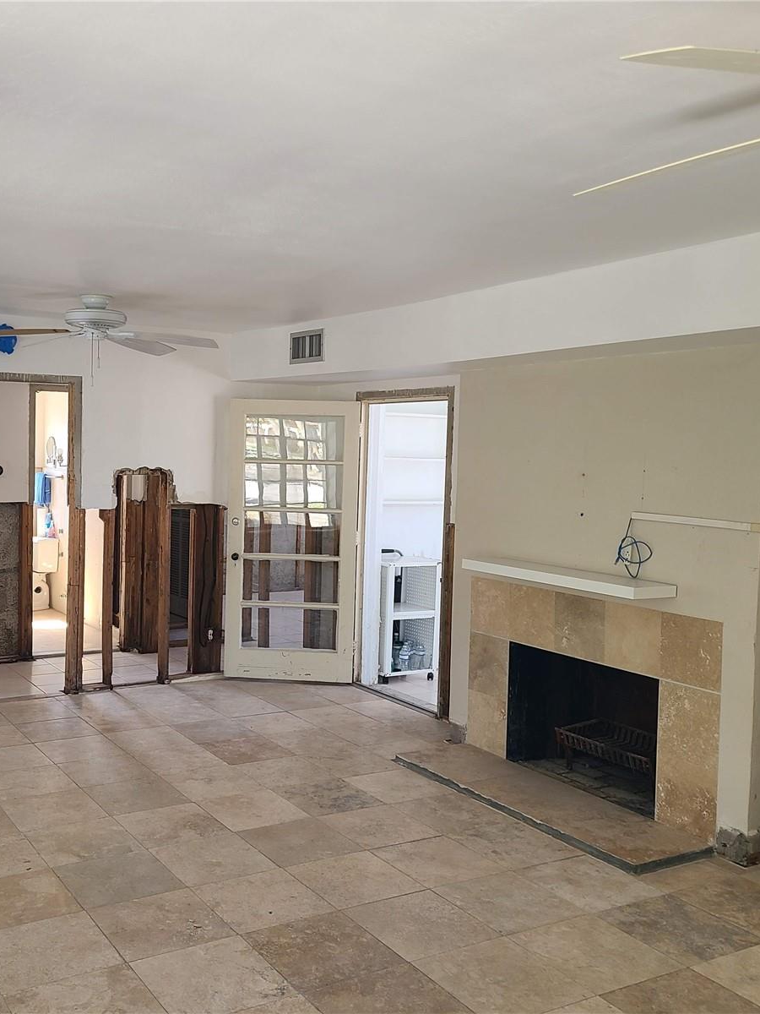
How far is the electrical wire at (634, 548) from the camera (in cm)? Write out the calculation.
Endpoints: (633, 518), (614, 564)
Real size ≈ 23.3 cm
Size in pixels = sqrt((633 - 614)^2 + (564 - 518)^2) = 50 px
Focal length ≈ 1010 px
Depth = focal length * real size / size in pixels = 1010 * 23.3 / 50 = 470.7 cm
